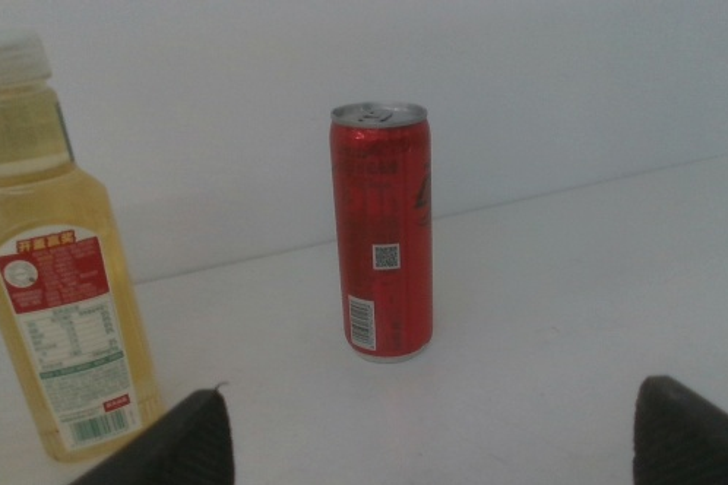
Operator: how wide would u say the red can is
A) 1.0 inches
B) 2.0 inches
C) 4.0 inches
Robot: B) 2.0 inches
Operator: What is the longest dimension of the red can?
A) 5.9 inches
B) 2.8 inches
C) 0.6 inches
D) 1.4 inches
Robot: A) 5.9 inches
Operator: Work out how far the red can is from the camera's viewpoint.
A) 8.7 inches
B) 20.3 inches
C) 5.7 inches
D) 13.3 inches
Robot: D) 13.3 inches
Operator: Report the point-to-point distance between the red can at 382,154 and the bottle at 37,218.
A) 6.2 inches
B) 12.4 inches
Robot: A) 6.2 inches
